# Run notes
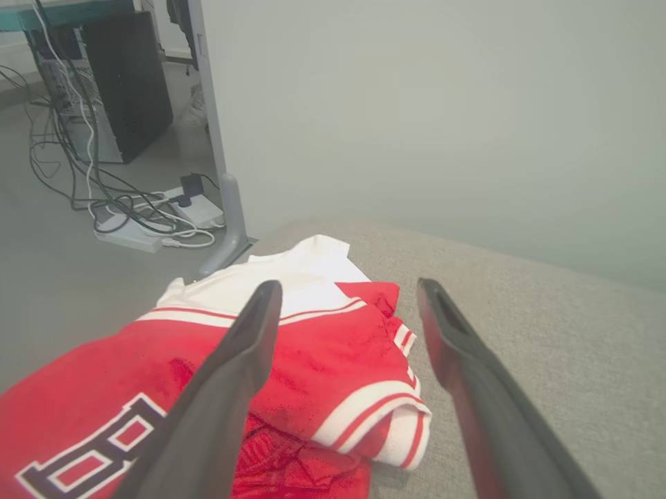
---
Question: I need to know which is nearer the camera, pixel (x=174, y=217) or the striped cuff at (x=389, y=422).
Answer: striped cuff at (x=389, y=422)

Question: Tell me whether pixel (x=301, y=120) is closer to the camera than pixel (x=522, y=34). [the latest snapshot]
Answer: No.

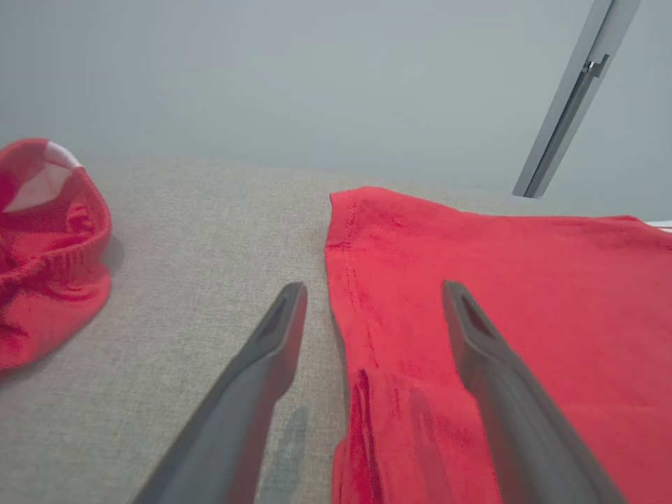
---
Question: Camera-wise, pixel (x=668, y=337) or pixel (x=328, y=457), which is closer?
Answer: pixel (x=328, y=457)

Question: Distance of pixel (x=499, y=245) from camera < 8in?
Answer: No.

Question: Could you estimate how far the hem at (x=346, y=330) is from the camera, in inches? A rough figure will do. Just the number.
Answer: 7

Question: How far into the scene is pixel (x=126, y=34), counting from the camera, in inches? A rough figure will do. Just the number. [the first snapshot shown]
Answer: 56

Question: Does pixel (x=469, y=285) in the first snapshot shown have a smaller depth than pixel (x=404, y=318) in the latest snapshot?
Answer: No.

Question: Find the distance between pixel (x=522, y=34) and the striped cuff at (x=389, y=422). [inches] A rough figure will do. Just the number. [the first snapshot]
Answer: 21

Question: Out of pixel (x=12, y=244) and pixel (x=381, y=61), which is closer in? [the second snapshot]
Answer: pixel (x=12, y=244)

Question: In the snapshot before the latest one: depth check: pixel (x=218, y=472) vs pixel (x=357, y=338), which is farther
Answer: pixel (x=357, y=338)

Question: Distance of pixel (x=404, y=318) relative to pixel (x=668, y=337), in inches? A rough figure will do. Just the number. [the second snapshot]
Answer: 7

